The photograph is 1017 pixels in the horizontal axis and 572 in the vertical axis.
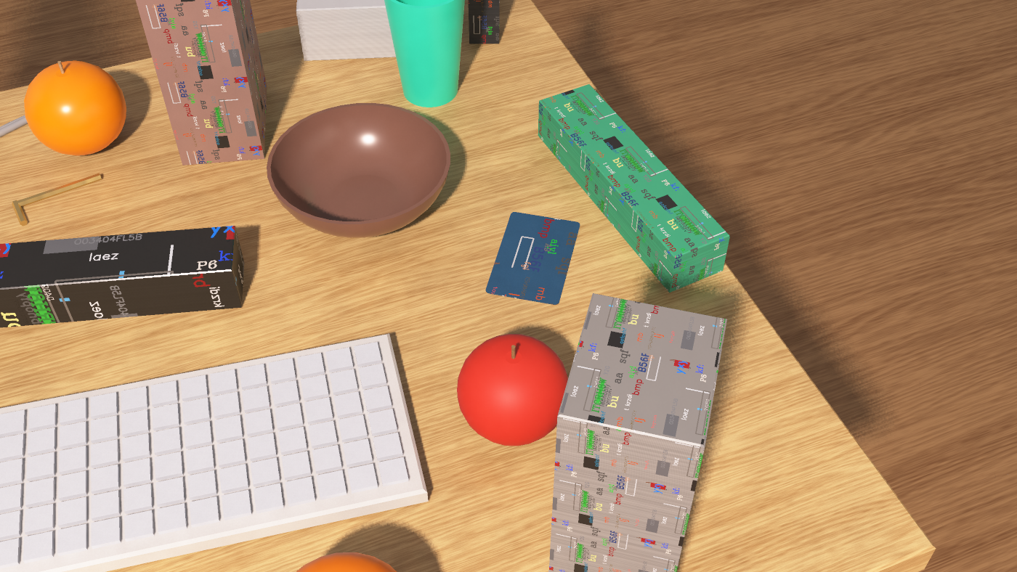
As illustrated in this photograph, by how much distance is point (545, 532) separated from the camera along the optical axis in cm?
67.8

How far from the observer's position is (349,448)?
0.698 metres

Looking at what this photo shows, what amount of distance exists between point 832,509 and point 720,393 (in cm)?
10.6

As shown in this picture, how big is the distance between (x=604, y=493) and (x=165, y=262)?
0.387m

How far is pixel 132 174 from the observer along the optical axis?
89.4 centimetres

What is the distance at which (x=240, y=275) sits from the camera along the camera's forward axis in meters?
0.803

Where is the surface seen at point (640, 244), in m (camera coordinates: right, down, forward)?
(0.096, -0.031, 0.823)

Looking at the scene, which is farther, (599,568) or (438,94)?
(438,94)

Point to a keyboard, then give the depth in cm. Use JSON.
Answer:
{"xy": [205, 459], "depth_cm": 69.3}

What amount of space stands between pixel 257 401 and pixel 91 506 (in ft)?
0.383

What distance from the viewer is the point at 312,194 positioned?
0.869 m

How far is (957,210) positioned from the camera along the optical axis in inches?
71.90

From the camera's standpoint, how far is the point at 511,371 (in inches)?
26.74

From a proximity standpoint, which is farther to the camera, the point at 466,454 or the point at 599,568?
the point at 466,454

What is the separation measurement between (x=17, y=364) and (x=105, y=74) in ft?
0.828

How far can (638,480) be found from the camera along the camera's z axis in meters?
0.520

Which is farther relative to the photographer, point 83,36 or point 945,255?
point 83,36

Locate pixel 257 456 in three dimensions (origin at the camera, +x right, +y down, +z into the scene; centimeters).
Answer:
(-15.5, 10.5, 69.4)
